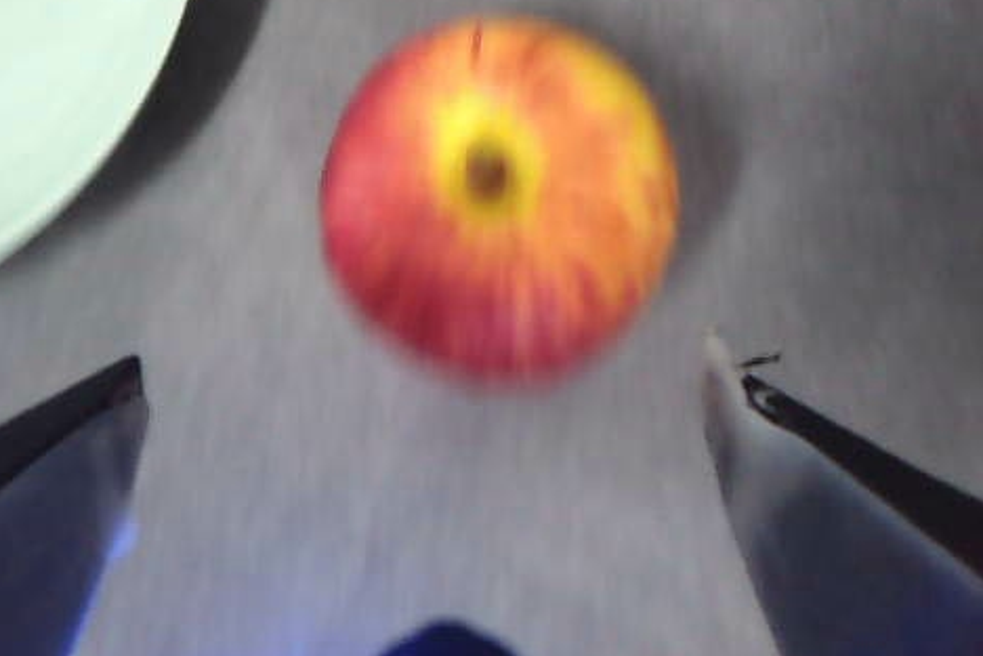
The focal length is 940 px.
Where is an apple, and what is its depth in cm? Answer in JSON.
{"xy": [496, 194], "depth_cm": 18.4}
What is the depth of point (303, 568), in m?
0.229
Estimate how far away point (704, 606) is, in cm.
21.9
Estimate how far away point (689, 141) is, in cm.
23.3
